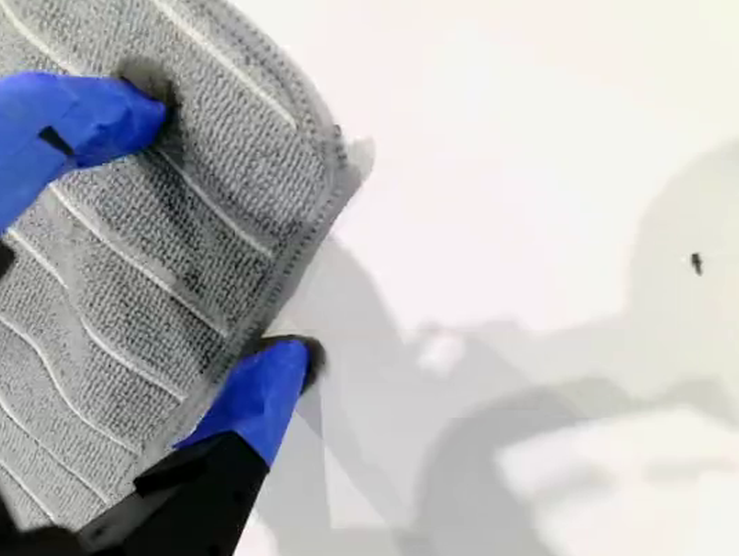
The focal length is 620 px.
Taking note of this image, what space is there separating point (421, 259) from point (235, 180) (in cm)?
4.2

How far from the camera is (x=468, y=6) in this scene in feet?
0.32

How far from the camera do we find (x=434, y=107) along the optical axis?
10.9cm

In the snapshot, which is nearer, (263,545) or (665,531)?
(665,531)

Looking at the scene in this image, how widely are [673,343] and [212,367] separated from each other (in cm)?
10.0

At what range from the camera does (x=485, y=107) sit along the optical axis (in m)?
0.11

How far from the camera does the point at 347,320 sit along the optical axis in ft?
0.43

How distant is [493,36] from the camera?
0.10m

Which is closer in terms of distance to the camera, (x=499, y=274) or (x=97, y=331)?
(x=499, y=274)

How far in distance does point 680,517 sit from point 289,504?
0.09m

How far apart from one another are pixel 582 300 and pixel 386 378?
43 millimetres

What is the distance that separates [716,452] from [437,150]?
7.2 centimetres

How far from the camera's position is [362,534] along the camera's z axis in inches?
5.78

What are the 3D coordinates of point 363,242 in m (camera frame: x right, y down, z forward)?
(-0.001, -0.007, 0.124)

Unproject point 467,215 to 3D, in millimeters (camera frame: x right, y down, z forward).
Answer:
(18, -11, 114)

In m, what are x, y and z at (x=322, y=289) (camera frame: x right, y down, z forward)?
(-0.010, 0.002, 0.131)

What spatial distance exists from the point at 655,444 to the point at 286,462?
82 mm

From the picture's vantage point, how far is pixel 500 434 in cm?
12.6

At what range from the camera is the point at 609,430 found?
11.8 centimetres

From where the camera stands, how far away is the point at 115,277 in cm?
14.9
